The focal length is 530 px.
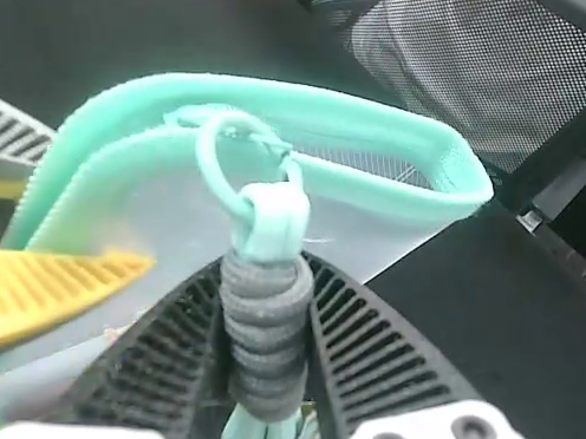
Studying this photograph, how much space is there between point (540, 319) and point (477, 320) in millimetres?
58

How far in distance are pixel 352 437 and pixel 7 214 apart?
0.306 metres

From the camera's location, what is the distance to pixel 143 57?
1.393 ft

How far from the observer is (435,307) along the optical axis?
0.371m

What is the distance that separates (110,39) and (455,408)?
41.8 cm

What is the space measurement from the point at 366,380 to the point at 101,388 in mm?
43

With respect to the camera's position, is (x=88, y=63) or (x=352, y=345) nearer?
(x=352, y=345)

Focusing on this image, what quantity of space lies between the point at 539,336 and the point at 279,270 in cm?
34.1

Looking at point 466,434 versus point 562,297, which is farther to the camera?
point 562,297

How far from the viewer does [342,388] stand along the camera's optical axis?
0.296 ft

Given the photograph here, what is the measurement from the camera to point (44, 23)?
1.354ft

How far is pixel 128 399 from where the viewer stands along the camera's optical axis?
8.9 cm

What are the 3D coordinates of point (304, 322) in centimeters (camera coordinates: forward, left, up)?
(11.0, -0.2, -2.1)

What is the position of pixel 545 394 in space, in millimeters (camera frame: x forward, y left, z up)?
(357, -171, -119)

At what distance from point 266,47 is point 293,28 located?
0.049 metres

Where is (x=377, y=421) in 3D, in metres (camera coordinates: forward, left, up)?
(0.080, -0.013, -0.030)

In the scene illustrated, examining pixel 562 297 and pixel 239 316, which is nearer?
pixel 239 316

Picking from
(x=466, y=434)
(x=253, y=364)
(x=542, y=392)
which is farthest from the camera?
(x=542, y=392)

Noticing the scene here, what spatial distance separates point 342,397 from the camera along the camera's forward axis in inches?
3.50

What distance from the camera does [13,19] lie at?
40.4cm

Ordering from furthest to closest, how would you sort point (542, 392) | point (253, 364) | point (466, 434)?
point (542, 392)
point (253, 364)
point (466, 434)

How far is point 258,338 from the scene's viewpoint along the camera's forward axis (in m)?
0.106

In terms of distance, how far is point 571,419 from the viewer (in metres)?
0.352
